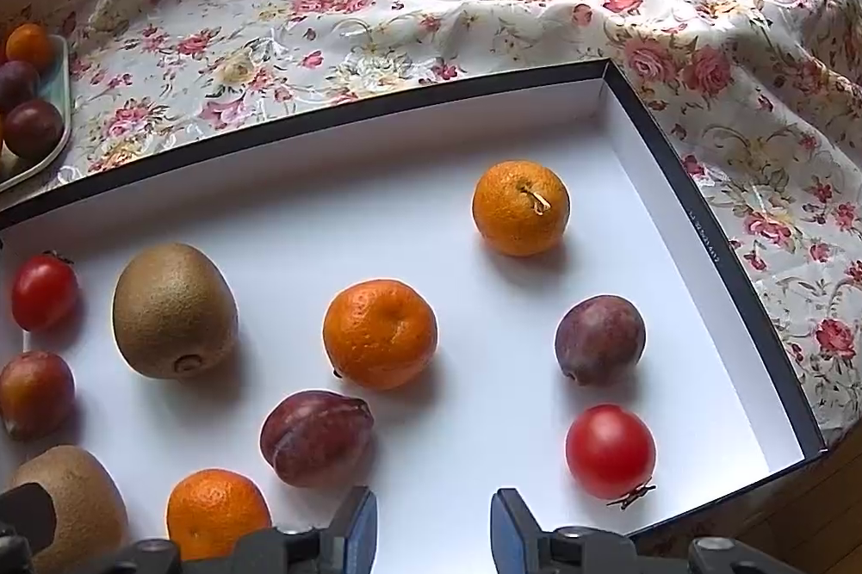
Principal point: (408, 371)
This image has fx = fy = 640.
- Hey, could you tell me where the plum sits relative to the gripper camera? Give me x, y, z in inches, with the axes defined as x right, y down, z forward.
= -1.6, 1.2, 8.5
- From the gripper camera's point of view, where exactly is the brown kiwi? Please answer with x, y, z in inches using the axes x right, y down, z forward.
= -5.0, 2.1, 7.8
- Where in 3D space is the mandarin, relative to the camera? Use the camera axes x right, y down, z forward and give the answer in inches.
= -2.9, 2.2, 7.9
